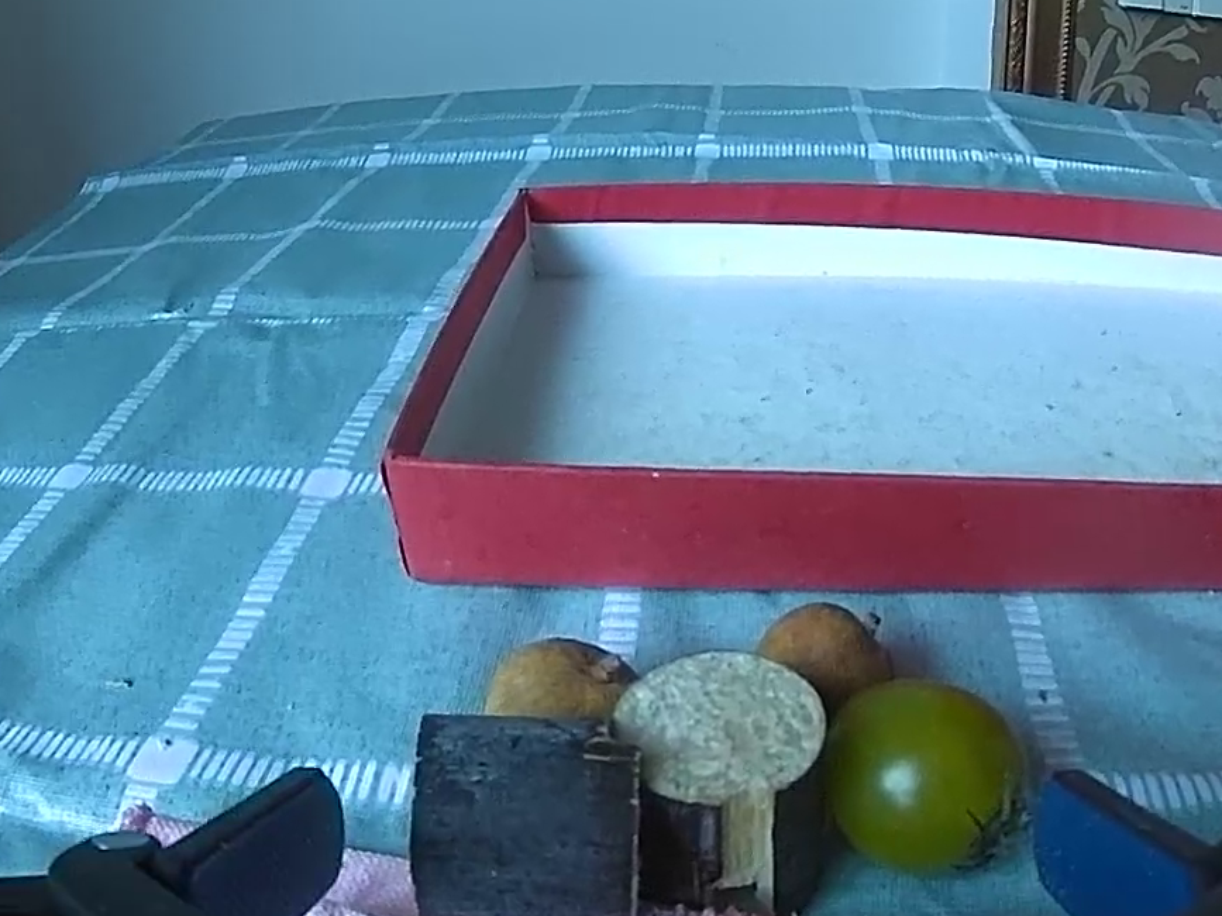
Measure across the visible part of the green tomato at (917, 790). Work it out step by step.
Actual size ≈ 3.1 cm
Edge pixels: (896, 868), (946, 685)
Apparent size = √((946 − 896)² + (868 − 685)²) = 190 px
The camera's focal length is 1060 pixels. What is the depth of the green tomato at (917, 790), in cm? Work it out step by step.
Depth = focal length × actual size ÷ apparent size = 1060 × 3.1 ÷ 190 = 17.3 cm
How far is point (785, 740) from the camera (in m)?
0.159
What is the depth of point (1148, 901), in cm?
10.3
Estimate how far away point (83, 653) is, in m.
0.222
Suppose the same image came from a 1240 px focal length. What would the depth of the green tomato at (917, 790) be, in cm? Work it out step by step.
Depth = focal length × actual size ÷ apparent size = 1240 × 3.1 ÷ 190 = 20.2 cm
